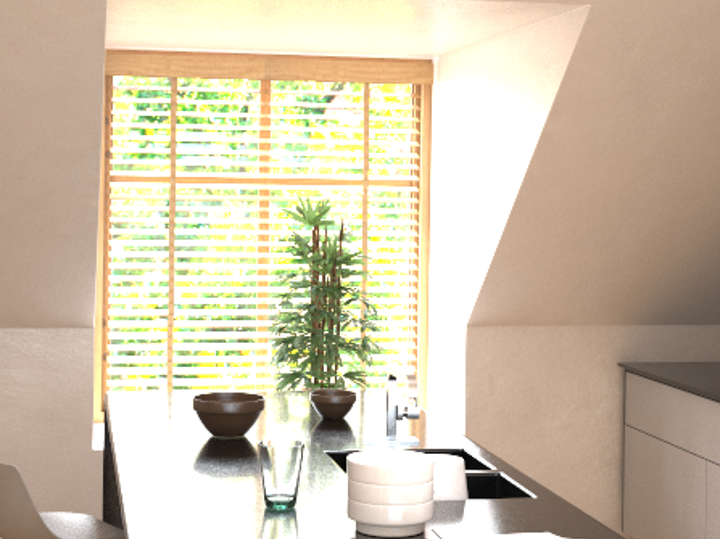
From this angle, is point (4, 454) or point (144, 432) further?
point (4, 454)

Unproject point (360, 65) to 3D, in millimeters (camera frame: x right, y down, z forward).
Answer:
(0, -877, 6078)

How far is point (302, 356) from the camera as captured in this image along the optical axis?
562 cm

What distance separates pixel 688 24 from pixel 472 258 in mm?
1486

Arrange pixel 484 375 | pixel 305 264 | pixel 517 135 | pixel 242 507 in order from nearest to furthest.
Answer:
pixel 242 507
pixel 517 135
pixel 484 375
pixel 305 264

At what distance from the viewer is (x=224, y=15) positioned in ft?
15.4

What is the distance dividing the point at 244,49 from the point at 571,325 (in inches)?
69.0

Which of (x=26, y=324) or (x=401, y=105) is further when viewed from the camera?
(x=401, y=105)

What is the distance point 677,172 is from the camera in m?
5.05

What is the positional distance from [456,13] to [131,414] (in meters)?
1.64

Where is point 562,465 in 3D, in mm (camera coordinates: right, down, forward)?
(817, 789, 5808)

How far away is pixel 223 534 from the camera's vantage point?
2913 mm

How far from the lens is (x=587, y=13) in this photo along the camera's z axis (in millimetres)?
4348

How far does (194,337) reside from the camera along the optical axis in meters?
6.03

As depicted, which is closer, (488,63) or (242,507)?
(242,507)

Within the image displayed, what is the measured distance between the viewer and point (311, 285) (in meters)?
5.64

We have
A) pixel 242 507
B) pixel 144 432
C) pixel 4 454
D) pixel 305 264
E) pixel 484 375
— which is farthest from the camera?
pixel 305 264

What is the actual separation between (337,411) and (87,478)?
1499mm

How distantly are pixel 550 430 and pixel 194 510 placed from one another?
2.90 meters

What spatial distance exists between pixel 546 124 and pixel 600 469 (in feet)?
5.67

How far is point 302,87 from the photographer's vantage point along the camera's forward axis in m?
6.19

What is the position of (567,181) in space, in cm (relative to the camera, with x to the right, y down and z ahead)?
(73, -31, 501)

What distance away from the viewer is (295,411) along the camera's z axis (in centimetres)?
452
